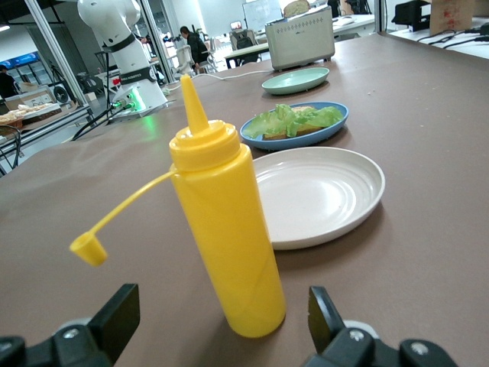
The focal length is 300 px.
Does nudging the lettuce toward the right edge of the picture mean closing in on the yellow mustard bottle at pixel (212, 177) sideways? no
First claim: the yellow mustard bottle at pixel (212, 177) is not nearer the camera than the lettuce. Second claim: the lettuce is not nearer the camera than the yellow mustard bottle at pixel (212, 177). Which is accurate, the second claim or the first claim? the second claim
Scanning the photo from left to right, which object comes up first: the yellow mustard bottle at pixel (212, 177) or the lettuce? the yellow mustard bottle
